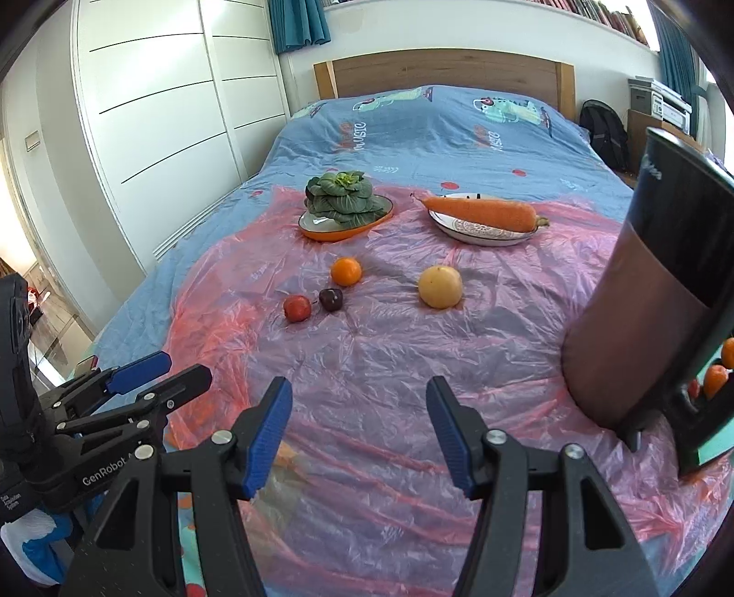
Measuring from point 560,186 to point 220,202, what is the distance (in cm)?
131.9

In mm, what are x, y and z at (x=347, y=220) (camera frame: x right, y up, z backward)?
(-19, 143, -445)

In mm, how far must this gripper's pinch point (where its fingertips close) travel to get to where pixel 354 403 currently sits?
115

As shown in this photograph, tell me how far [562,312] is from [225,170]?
1.394m

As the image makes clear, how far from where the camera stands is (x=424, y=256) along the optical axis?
0.367 meters

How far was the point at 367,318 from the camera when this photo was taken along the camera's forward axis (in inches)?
12.05

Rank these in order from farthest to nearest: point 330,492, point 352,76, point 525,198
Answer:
point 352,76, point 525,198, point 330,492

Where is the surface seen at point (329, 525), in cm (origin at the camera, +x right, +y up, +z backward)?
(-2.2, -15.8, -16.1)

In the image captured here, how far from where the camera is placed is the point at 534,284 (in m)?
0.285

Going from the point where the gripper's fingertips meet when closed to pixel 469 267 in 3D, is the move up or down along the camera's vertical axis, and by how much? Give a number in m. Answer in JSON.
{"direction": "up", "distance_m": 0.088}

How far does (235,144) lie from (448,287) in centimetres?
136.9

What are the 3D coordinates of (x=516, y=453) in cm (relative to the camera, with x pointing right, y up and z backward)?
(4.6, -4.2, -6.5)

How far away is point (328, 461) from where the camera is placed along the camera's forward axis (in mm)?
200

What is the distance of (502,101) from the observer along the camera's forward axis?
2.847ft

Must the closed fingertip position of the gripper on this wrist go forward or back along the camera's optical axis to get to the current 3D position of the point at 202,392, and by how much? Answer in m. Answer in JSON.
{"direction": "forward", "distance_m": 0.022}

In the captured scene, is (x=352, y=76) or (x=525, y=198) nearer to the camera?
(x=525, y=198)

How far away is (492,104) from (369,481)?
4.395 feet

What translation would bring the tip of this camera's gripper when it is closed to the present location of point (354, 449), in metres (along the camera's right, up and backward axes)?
(-0.005, -0.076, -0.076)

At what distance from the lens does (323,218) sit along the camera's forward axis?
49.5cm

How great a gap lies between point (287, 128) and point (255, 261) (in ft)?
3.301

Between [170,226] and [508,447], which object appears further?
[170,226]

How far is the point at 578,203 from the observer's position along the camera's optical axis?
440 millimetres

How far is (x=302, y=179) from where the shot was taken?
0.753 m

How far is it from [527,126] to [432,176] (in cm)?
71.2

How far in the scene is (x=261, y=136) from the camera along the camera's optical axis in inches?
52.33

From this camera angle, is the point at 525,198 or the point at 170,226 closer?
the point at 525,198

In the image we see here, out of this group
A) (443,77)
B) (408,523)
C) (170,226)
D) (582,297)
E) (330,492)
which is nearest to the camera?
(408,523)
